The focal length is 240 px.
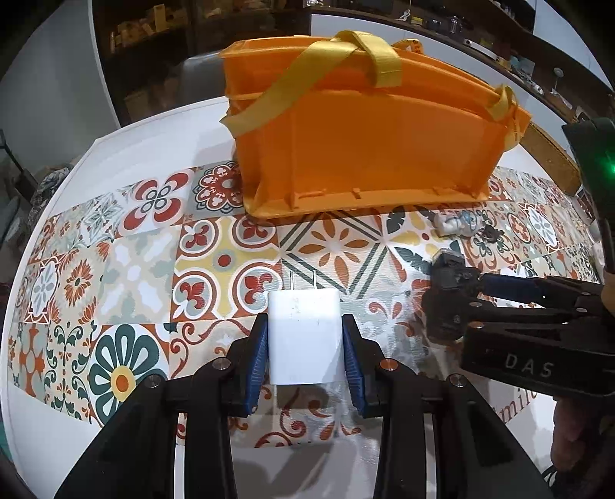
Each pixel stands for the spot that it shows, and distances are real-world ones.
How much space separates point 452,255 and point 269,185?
0.161m

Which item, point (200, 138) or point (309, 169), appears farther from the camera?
point (200, 138)

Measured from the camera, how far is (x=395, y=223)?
8.32 inches

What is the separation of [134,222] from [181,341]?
0.505 feet

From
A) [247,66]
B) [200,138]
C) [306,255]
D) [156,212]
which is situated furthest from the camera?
[200,138]

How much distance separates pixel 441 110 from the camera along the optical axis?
0.410 feet

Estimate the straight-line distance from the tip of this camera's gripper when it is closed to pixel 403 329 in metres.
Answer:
0.078

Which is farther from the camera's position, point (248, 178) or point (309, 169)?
point (248, 178)

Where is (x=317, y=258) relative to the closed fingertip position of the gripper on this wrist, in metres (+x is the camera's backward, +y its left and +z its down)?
(-0.056, -0.011, -0.037)

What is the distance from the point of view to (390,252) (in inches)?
7.57

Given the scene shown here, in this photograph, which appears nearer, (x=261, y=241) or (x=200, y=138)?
(x=261, y=241)

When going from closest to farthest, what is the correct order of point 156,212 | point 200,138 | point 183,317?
point 183,317 → point 156,212 → point 200,138

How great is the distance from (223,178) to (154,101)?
99.7cm

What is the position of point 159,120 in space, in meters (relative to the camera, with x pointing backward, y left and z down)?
(-0.369, 0.310, -0.301)

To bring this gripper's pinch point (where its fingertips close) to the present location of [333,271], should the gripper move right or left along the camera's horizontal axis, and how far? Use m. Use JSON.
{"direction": "right", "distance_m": 0.022}

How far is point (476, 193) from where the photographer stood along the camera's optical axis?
0.698 feet

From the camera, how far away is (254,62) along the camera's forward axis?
0.088 meters

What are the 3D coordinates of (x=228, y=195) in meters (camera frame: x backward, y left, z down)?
(-0.227, 0.078, -0.067)

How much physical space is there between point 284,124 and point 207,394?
147mm

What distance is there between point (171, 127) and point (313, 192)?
34.9cm

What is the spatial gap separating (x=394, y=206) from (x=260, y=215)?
0.437ft

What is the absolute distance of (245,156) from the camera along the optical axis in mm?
176

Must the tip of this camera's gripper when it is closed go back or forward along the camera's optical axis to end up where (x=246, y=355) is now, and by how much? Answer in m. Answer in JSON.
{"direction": "back", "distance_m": 0.044}

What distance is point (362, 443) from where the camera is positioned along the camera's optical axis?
0.373 feet

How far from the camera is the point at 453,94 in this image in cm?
11.5

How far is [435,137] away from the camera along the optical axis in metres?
0.155

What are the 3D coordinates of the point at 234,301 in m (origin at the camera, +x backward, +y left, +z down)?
(-0.166, 0.051, 0.029)
